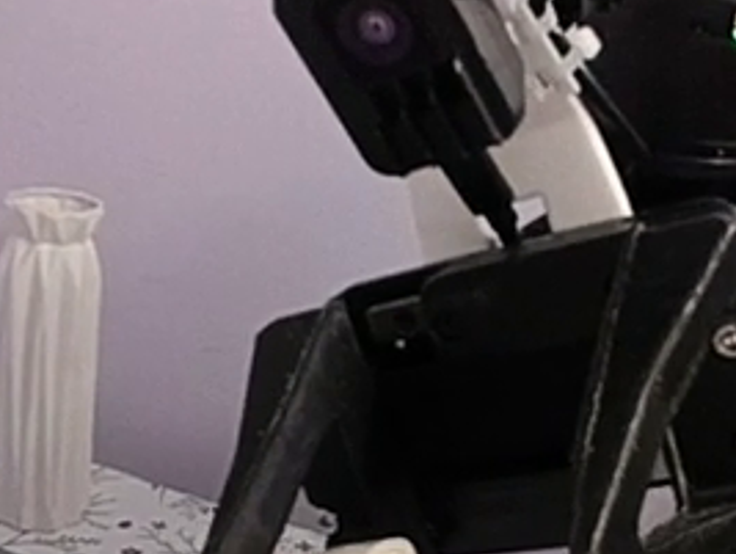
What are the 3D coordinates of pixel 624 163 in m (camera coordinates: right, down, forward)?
(0.069, -0.032, 0.250)

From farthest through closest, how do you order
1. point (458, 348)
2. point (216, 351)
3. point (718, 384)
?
point (216, 351) → point (458, 348) → point (718, 384)

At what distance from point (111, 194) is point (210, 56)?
14.3cm

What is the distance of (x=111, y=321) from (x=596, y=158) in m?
0.658

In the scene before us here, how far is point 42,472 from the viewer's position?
0.646 m

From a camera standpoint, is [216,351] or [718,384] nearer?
[718,384]

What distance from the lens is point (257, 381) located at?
192 millimetres

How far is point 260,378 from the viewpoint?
0.193m

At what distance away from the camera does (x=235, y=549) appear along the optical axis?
6.13 inches

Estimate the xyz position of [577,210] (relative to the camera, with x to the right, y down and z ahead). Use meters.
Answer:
(0.045, -0.015, 0.201)

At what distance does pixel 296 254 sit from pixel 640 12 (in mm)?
518

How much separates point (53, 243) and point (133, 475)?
0.293 meters

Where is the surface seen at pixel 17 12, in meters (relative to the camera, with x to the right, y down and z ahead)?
(-0.302, -0.228, 0.753)

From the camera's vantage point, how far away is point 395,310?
21.8 cm

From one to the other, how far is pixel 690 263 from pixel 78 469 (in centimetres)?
59.8

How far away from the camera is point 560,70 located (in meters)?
0.187

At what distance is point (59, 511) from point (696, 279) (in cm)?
60.8

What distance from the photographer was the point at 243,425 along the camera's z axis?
18.2 centimetres

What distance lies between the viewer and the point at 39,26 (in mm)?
751

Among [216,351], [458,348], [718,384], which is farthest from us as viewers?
[216,351]

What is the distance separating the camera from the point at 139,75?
73.8cm

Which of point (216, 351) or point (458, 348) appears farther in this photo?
point (216, 351)
